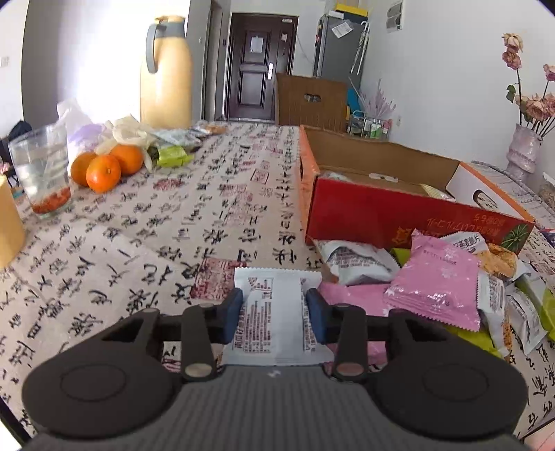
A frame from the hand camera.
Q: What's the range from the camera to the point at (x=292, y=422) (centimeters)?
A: 4.2 cm
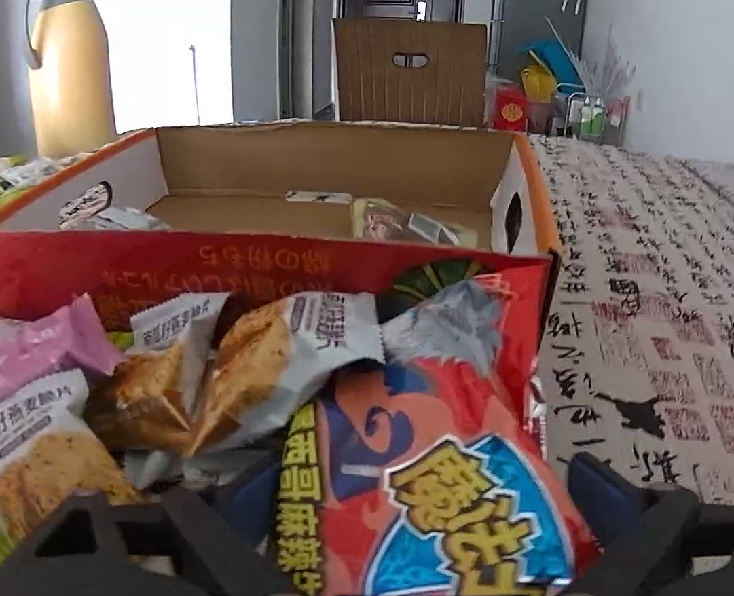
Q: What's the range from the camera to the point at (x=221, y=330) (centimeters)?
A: 21.6 cm
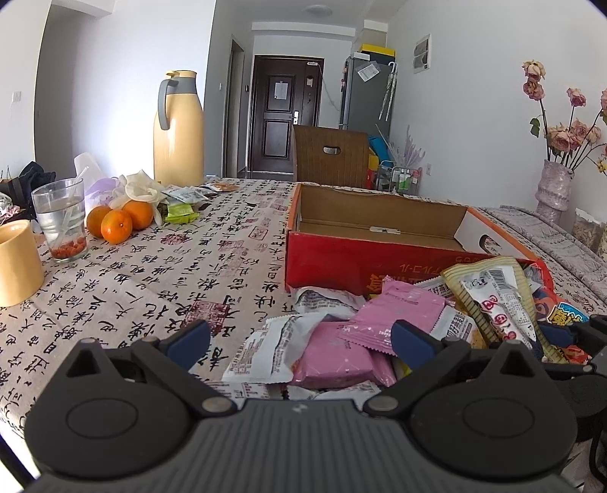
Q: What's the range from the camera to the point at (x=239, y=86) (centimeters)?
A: 356.6 cm
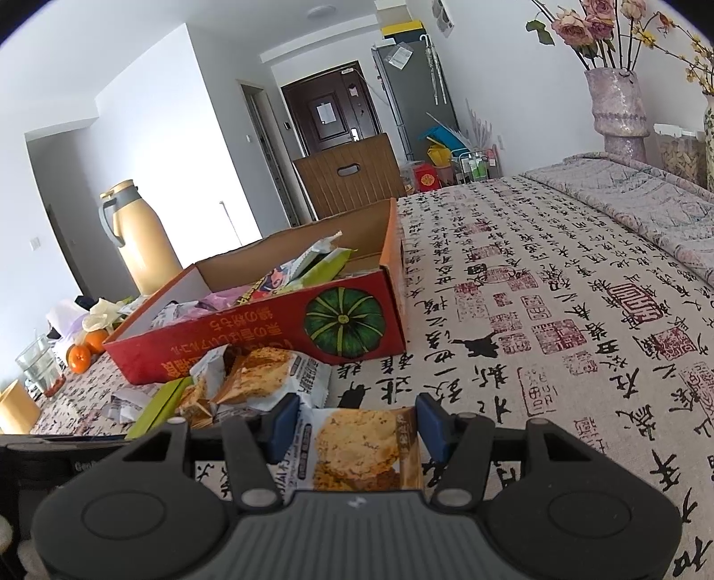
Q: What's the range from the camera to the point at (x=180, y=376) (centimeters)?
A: 29.5 cm
